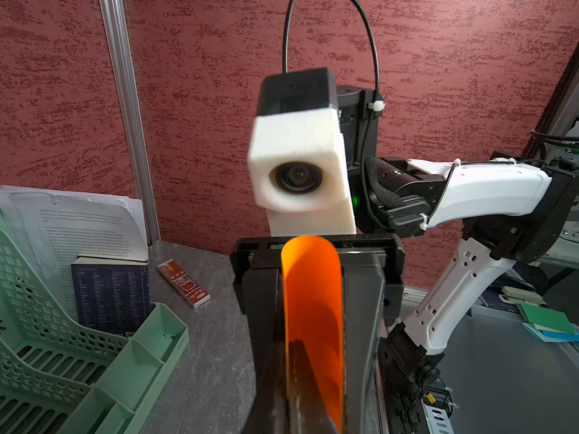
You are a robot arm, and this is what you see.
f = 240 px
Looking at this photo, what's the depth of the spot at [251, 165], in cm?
8 cm
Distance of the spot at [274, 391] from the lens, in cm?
7 cm
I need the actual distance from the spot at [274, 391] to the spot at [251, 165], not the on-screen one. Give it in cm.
6 cm
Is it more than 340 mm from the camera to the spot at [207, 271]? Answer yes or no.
yes
